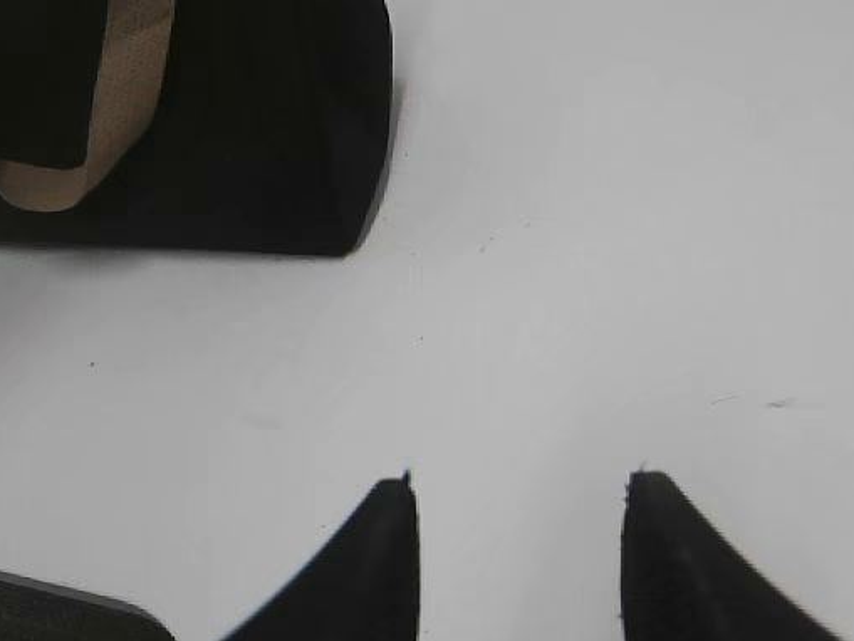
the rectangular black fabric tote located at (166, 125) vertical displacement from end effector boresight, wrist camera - up: 21 millimeters
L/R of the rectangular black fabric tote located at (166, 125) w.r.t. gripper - left
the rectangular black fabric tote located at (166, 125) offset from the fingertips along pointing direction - 285 millimeters
